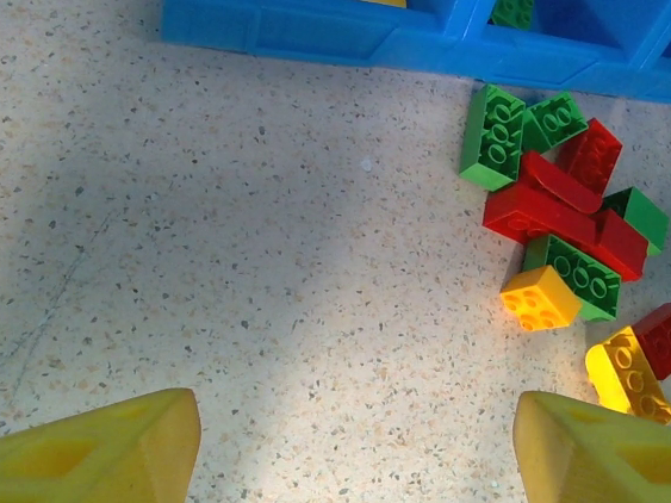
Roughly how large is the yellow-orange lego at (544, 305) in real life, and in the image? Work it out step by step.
Actual span ≈ 3.8 cm
Endpoints: (519, 274), (561, 326)
Span in pixels = sqrt((561 - 519)^2 + (326 - 274)^2) = 67 px
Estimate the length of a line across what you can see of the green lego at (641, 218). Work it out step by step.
Actual span ≈ 4.5 cm
Endpoints: (617, 192), (664, 242)
Span in pixels = sqrt((664 - 617)^2 + (242 - 192)^2) = 69 px
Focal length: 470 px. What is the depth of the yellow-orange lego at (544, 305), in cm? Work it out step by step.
Depth = focal length * actual span / span in pixels = 470 * 3.8 / 67 = 26.7 cm
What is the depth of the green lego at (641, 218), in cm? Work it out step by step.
Depth = focal length * actual span / span in pixels = 470 * 4.5 / 69 = 30.7 cm
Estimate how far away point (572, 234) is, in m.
0.283
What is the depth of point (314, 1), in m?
0.220
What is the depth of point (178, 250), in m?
0.220
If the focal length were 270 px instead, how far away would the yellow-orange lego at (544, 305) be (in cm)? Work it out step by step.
Depth = focal length * actual span / span in pixels = 270 * 3.8 / 67 = 15.3 cm
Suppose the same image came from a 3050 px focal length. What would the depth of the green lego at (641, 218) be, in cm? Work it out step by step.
Depth = focal length * actual span / span in pixels = 3050 * 4.5 / 69 = 198.9 cm
